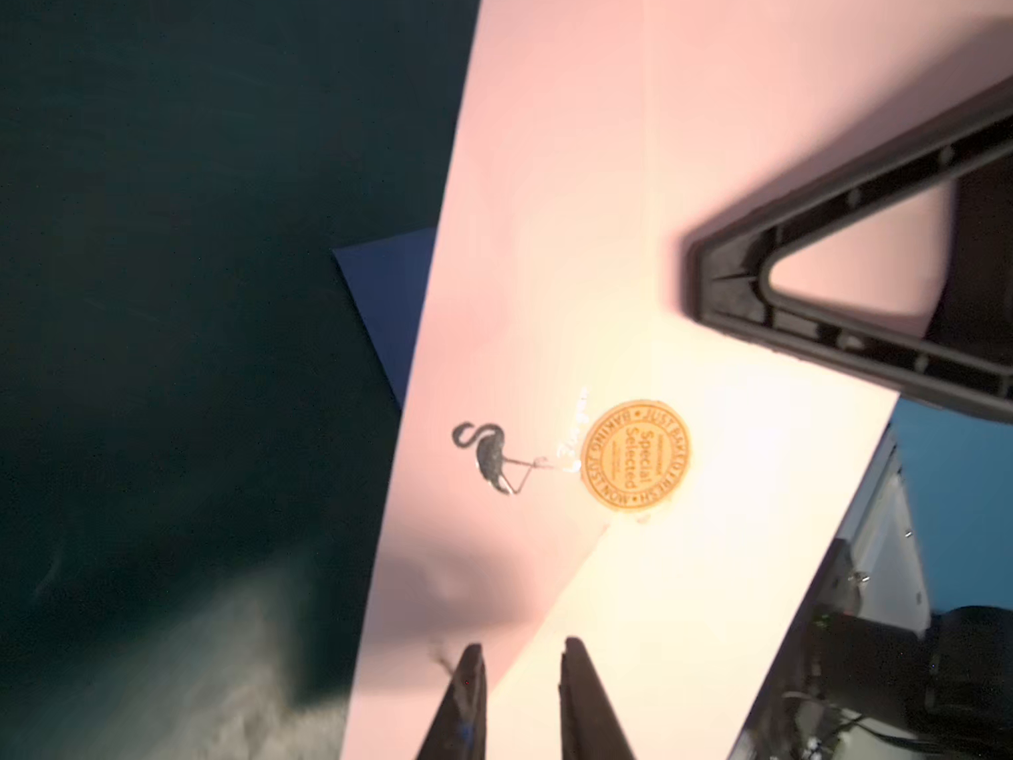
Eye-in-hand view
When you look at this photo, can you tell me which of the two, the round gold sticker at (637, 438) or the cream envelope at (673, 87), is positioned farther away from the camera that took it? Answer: round gold sticker
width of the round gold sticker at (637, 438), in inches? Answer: 1
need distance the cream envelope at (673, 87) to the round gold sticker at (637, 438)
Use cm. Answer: 7
